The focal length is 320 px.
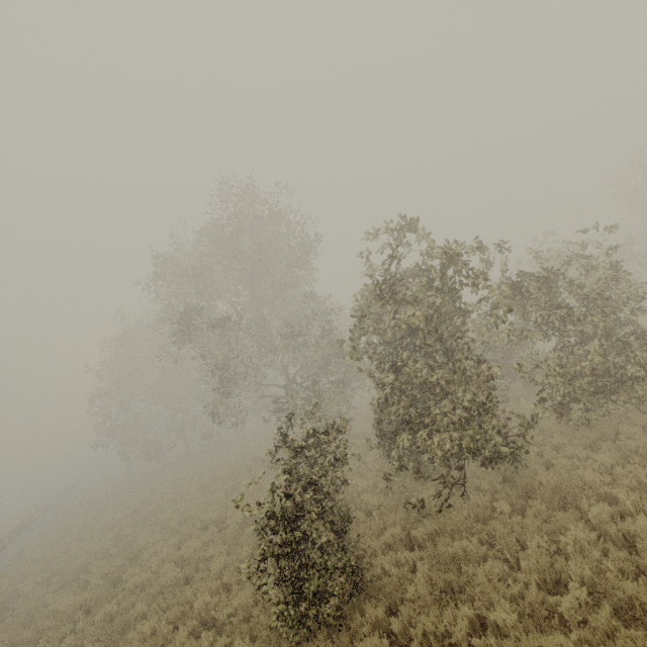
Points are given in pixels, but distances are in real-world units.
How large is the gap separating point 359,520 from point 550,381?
658 centimetres

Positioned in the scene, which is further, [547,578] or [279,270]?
[279,270]

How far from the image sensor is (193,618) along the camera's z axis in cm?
796

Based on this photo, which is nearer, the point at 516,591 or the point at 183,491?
the point at 516,591

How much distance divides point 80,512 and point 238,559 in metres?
27.5

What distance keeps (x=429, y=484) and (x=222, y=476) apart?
1500 cm

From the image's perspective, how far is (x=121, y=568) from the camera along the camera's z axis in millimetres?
11844

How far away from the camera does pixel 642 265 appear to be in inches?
786

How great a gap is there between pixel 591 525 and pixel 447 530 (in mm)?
2771

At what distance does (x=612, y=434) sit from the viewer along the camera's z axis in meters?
8.94

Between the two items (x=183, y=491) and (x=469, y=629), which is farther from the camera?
(x=183, y=491)

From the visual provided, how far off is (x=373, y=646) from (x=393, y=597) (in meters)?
1.20

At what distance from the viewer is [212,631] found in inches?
285

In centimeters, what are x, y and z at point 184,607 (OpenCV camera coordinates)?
(-368, 750, 855)

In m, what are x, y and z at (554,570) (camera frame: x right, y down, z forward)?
(4.13, 4.42, 5.79)

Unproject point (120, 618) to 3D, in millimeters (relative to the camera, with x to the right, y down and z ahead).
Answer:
(-5296, 7700, 8453)

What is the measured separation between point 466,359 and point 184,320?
13.3m

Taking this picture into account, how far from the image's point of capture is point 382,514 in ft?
30.9

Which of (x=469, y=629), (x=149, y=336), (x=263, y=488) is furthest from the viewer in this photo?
(x=149, y=336)

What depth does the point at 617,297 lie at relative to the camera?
8.27 meters

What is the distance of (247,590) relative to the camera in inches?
304

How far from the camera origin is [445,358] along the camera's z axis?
340 inches

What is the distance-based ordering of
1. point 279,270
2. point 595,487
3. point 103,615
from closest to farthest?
point 595,487, point 103,615, point 279,270
